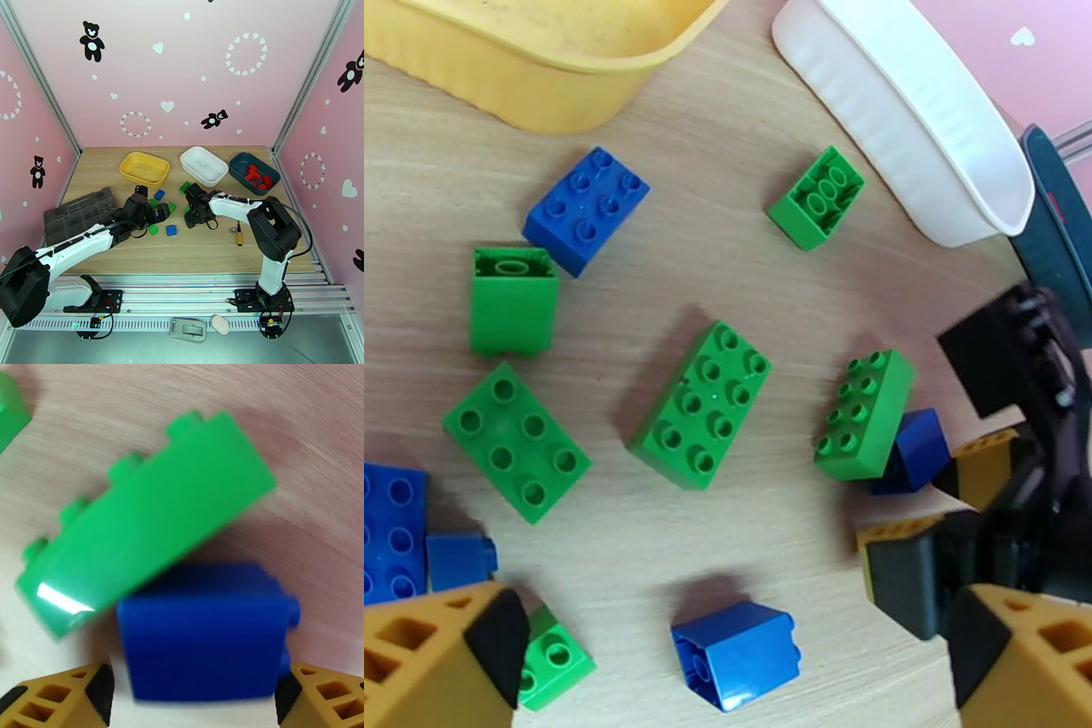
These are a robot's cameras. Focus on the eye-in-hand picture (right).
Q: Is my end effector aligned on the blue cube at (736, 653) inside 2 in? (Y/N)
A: N.
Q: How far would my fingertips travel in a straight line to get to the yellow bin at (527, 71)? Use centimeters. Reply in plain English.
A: The distance from the fingertips to the yellow bin at (527, 71) is 19.0 cm.
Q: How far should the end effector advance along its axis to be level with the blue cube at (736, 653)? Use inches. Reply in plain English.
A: For the fingertips to be even with the blue cube at (736, 653), the arm must advance 1.7 in.
